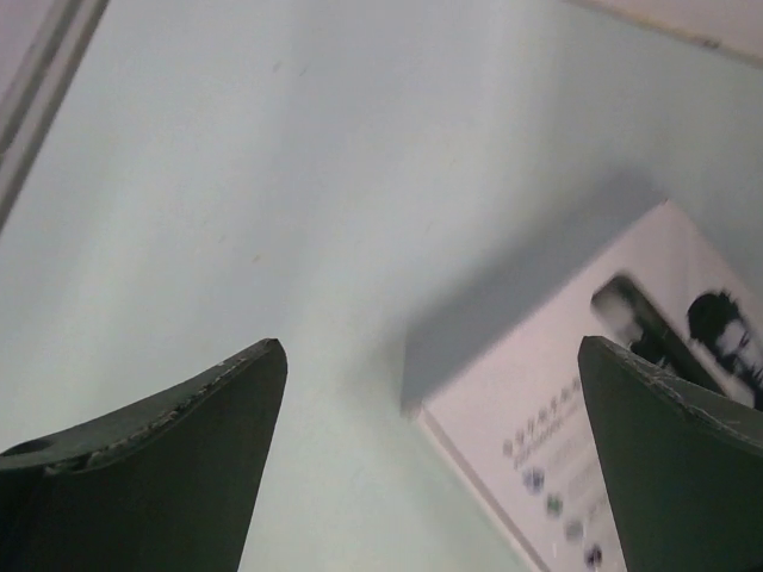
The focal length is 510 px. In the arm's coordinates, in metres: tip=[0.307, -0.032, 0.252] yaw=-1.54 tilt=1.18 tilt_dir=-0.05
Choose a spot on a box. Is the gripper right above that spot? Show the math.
Box: pixel (620, 277)
Where the gripper would land: (366, 410)
Offset right in the picture: about 0.180 m
Offset up in the picture: about 0.096 m
Picture right, in the arm's axes = (cos(yaw), sin(yaw)) = (cos(-1.54), sin(-1.54)) = (0.031, -1.000)
Picture up, in the arm's axes = (-sin(yaw), cos(yaw)) = (1.000, 0.031)
Move = offset right * picture right + offset up * picture up = 0.180 * (0.031, -1.000) + 0.096 * (1.000, 0.031) = (0.102, -0.177) m
Goal = tip + move = (0.307, -0.032) + (0.102, -0.177) = (0.409, -0.209) m
Distance to move = sqrt(0.102^2 + (-0.177)^2) = 0.204 m
Lined up (within 0.02 m)? 0.204 >= 0.02, so no
